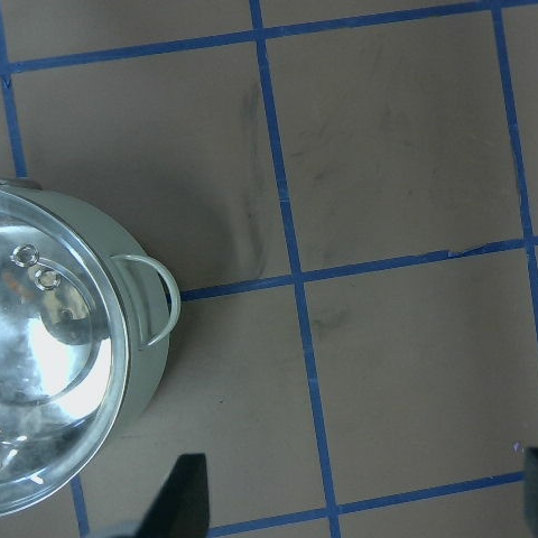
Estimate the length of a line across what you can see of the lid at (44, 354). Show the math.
True size ≈ 20.5 cm
Edges: (44, 210), (44, 497)
Size in the image = 497 - 210 = 287 px
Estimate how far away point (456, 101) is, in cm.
51.3
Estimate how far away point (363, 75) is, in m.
0.51
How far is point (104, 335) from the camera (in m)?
0.41
